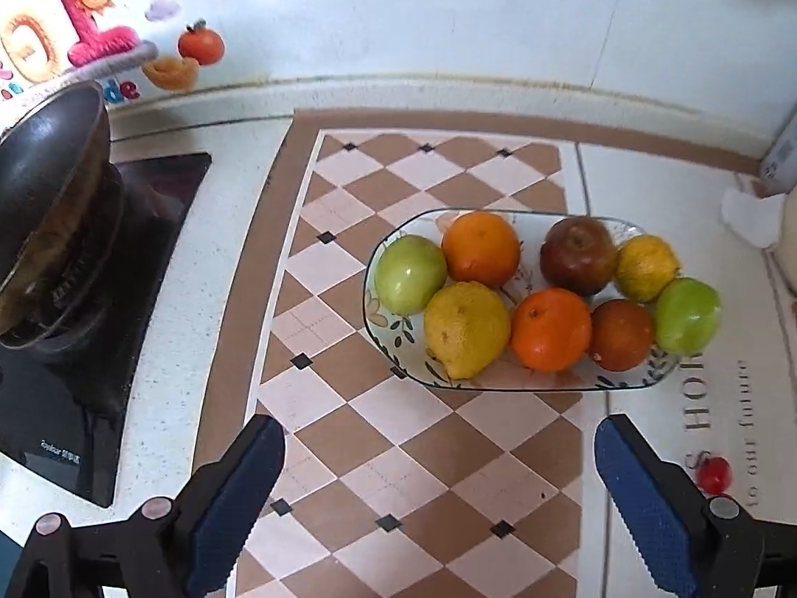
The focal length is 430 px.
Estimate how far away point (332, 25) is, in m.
0.373
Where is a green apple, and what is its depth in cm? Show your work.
Pixel: (412, 266)
Edges: (383, 304), (434, 243)
Apparent size = sqrt((434 - 383)^2 + (304 - 243)^2) = 80 px
Actual size ≈ 5.8 cm
Depth = focal length * actual size / apparent size = 430 * 5.8 / 80 = 31.2 cm
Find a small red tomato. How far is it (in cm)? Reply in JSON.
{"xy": [202, 44], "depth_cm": 37.5}
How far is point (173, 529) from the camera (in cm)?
6.5
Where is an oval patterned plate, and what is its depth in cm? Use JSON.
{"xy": [397, 335], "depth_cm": 33.2}
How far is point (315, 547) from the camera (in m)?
0.275
